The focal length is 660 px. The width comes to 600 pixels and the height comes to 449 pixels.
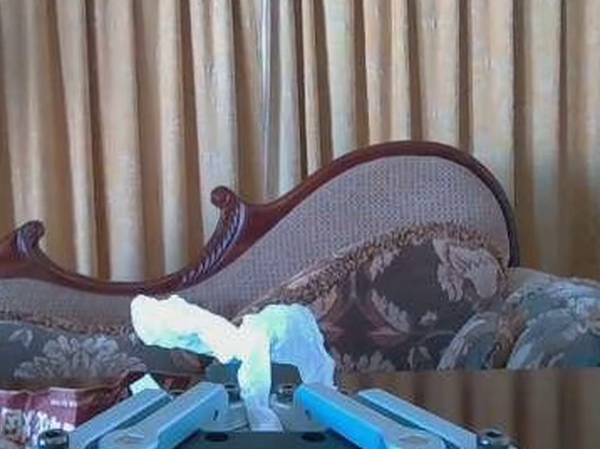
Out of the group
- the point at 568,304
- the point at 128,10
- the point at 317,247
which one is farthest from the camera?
the point at 128,10

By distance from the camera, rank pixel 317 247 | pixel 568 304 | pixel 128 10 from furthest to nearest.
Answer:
pixel 128 10 → pixel 317 247 → pixel 568 304

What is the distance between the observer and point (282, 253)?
1805 mm

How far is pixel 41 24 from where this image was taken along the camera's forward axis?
2.267 metres

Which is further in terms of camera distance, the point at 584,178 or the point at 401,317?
the point at 584,178

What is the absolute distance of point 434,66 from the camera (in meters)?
2.410

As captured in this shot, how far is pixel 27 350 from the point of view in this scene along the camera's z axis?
5.064ft

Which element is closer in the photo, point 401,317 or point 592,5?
point 401,317

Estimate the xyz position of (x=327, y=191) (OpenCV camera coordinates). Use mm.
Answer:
(73, -91, 1847)

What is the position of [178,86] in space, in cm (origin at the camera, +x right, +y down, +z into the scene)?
(-43.4, -49.4, 230.6)

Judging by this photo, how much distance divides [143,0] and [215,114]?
1.589ft

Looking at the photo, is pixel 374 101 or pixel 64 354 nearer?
pixel 64 354

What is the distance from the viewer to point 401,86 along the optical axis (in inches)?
94.43

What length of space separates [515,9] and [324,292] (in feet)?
4.609

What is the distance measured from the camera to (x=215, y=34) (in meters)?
2.291

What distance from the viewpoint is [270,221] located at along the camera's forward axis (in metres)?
1.863

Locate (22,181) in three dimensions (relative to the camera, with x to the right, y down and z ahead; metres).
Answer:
(-1.021, -0.159, 2.313)

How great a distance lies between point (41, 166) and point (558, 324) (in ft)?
5.982

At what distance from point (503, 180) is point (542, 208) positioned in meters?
0.178

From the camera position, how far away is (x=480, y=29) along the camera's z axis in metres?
2.404

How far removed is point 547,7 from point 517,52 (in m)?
0.183

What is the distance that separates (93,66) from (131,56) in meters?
0.148

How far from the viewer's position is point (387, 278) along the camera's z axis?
1.592 m
